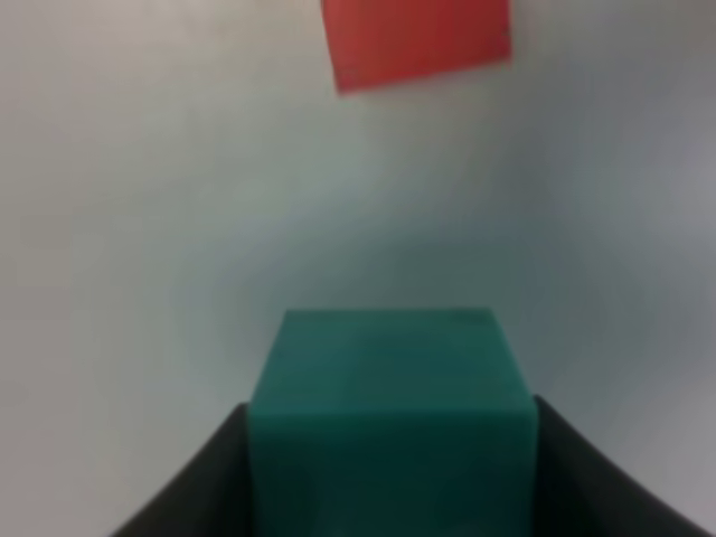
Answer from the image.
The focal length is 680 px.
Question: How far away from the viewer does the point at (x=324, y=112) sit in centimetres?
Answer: 18.5 centimetres

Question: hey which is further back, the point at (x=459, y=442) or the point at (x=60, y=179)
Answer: the point at (x=60, y=179)

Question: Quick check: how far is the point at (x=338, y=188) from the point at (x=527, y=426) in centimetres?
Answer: 9.7 centimetres

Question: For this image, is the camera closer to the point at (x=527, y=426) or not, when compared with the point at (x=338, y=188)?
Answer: yes

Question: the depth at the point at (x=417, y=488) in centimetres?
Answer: 12.0 centimetres

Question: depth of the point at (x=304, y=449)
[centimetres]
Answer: 11.8 centimetres

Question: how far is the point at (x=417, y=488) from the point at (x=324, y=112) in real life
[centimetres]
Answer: 10.6 centimetres

